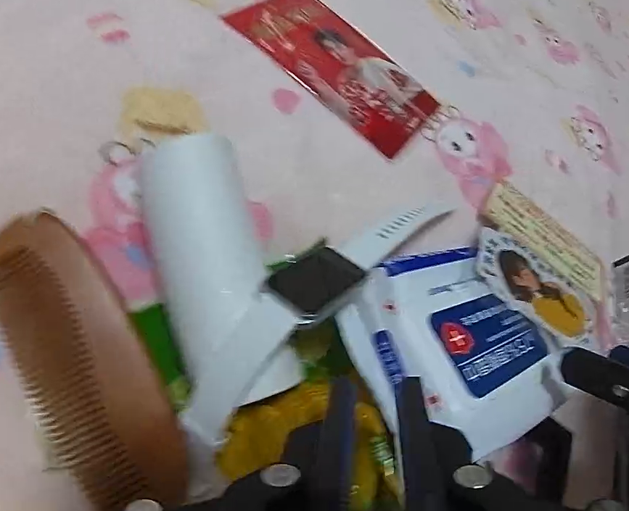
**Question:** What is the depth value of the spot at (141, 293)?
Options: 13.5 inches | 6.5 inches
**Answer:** 6.5 inches

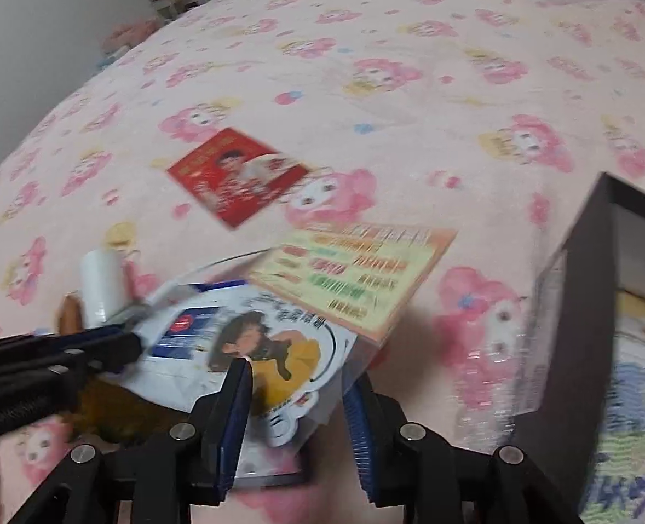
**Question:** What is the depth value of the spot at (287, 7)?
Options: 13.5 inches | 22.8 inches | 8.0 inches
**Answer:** 22.8 inches

